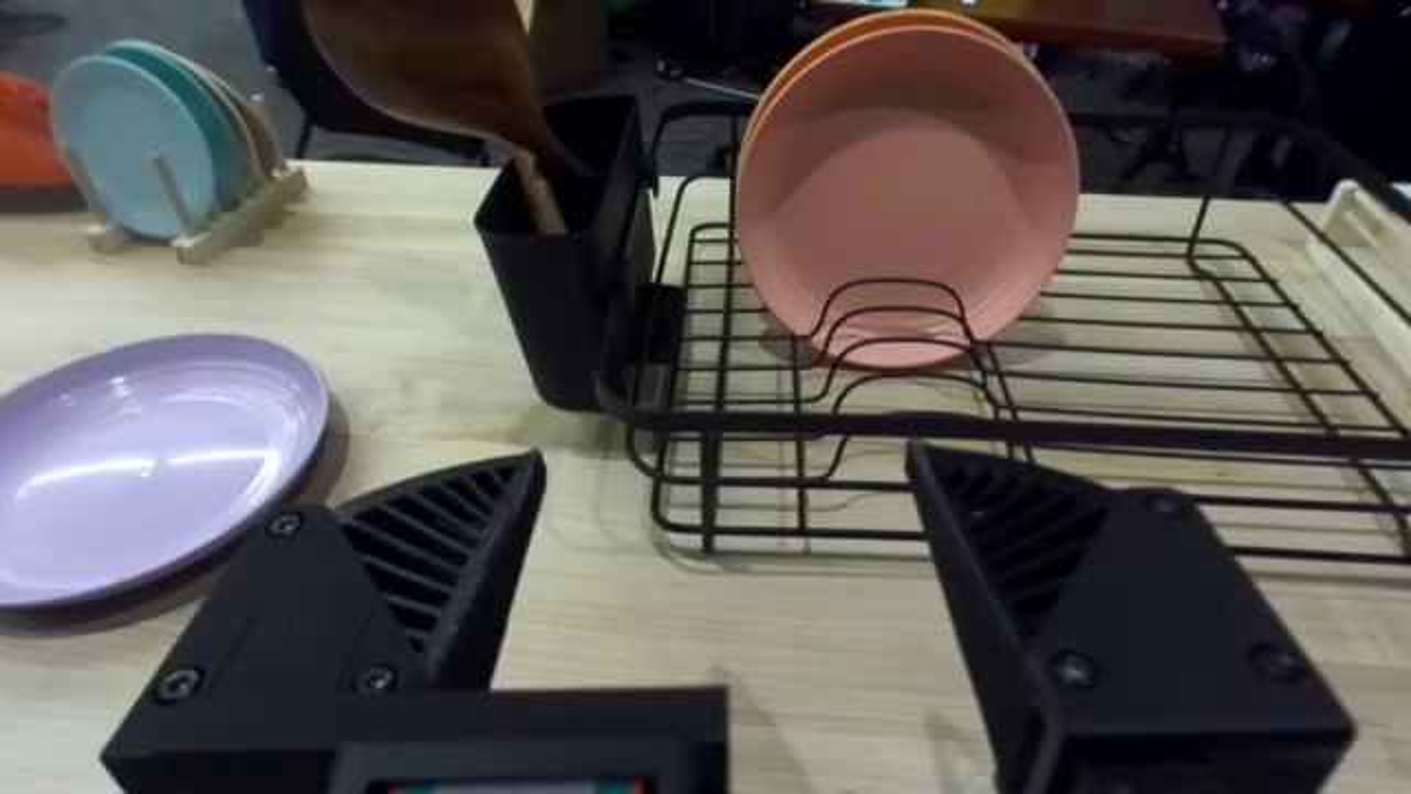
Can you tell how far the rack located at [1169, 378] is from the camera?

Roughly 45.3 cm

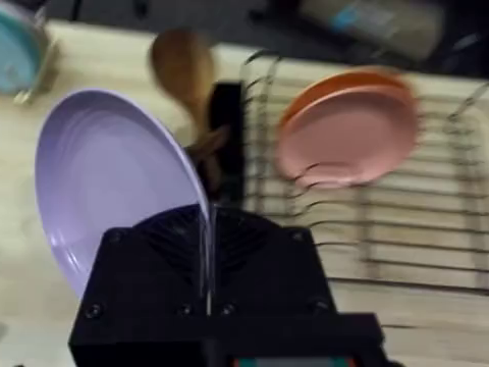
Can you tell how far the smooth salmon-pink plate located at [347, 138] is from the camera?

Roughly 48.9 cm

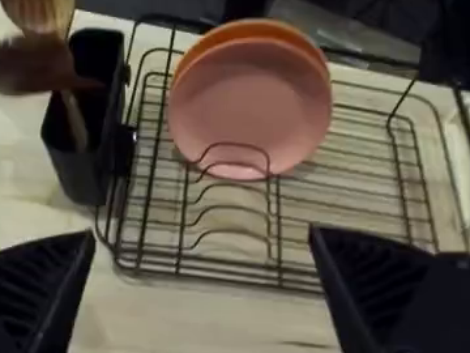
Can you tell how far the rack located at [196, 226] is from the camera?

Roughly 53.2 cm

